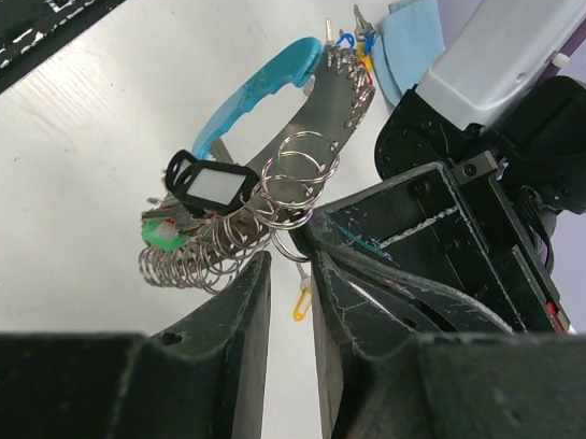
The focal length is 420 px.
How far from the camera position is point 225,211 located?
0.16 meters

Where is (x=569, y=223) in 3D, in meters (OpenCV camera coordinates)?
(0.535, 0.007, 0.801)

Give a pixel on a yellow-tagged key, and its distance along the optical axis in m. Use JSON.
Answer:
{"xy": [302, 302], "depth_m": 0.593}

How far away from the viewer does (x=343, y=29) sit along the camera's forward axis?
59.5 cm

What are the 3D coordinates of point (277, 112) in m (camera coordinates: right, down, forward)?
(-0.019, -0.136, 0.533)

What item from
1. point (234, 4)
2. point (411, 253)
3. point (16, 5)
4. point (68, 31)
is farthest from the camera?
point (234, 4)

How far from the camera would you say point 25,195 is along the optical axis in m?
0.36

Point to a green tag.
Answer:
(162, 234)

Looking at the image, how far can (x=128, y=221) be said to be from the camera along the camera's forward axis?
0.42m

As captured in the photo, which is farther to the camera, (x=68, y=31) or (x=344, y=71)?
(x=68, y=31)

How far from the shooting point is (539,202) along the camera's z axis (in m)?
0.24

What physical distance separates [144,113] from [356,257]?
13.29 inches

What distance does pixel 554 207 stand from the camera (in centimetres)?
24.4

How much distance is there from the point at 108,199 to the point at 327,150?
1.032 feet

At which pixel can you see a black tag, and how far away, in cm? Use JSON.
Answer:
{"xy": [212, 180], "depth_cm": 17.3}

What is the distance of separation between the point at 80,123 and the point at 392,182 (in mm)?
322

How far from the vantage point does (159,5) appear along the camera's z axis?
0.42m

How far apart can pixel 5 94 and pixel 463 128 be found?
0.36m

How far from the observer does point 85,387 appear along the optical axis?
0.106 feet

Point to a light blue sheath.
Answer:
(259,97)

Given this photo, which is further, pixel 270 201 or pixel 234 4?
pixel 234 4
